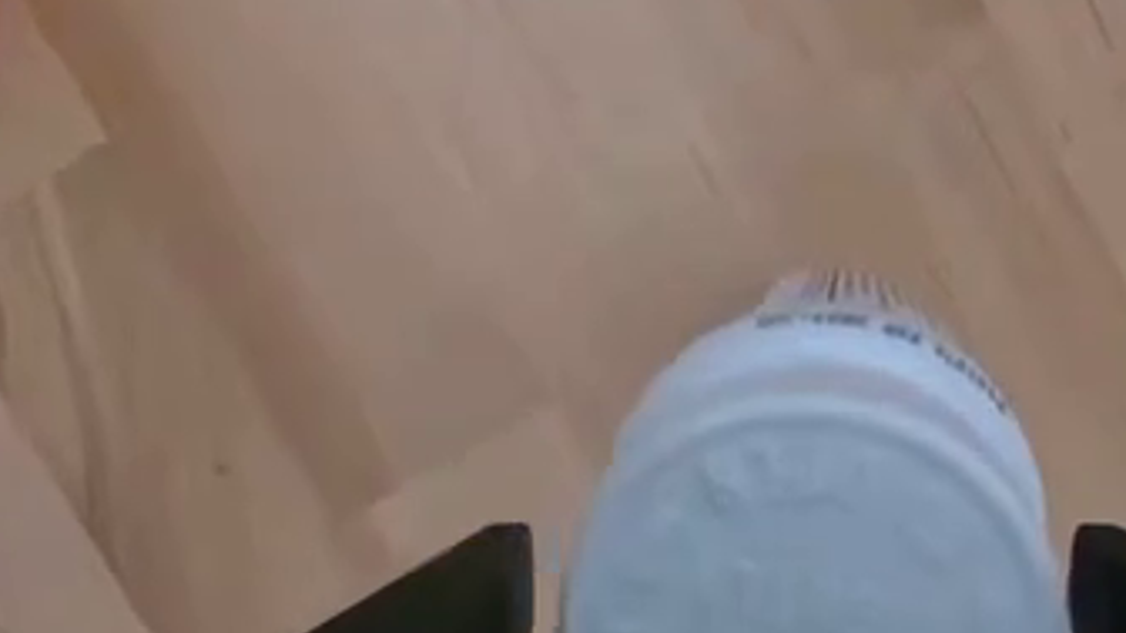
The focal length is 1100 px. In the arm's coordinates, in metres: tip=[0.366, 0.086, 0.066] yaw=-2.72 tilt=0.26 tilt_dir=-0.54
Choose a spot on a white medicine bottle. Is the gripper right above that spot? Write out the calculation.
White medicine bottle: at (809, 584)
Where the gripper would land: (815, 566)
Offset right in the picture: about 0.000 m
Offset up in the picture: about 0.005 m
Picture right, in the arm's axes = (cos(yaw), sin(yaw)) = (cos(-2.72), sin(-2.72)) = (-0.912, -0.409)
Picture up, in the arm's axes = (-sin(yaw), cos(yaw)) = (0.409, -0.912)
Move = offset right * picture right + offset up * picture up = 0.000 * (-0.912, -0.409) + 0.005 * (0.409, -0.912) = (0.002, -0.005) m
New position = tip + move = (0.366, 0.086) + (0.002, -0.005) = (0.368, 0.081) m
Distance to move = sqrt(0.002^2 + (-0.005)^2) = 0.005 m
Lined up (within 0.02 m)? 0.005 < 0.02, so yes
